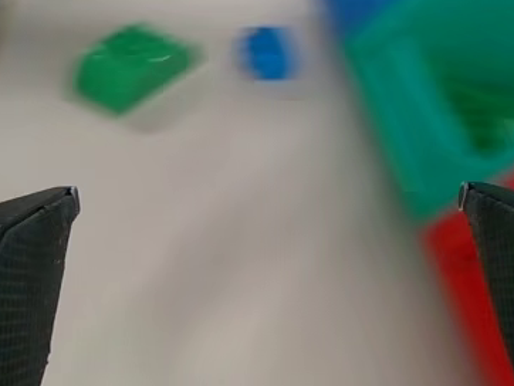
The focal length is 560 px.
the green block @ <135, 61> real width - 0.036 m
